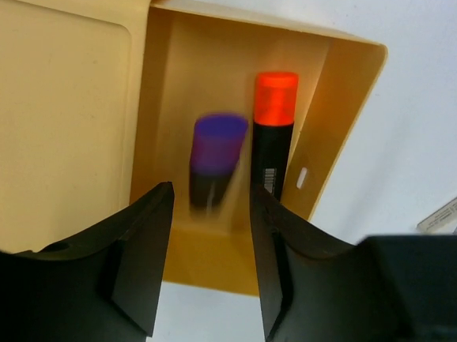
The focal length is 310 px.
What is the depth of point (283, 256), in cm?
7.3
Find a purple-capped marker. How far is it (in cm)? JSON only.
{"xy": [218, 132], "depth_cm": 21.5}
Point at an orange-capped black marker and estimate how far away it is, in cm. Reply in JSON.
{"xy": [277, 87], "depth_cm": 19.2}
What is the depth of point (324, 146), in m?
0.18
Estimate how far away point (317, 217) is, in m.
0.26
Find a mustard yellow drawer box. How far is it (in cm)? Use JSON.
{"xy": [94, 77], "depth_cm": 14.3}
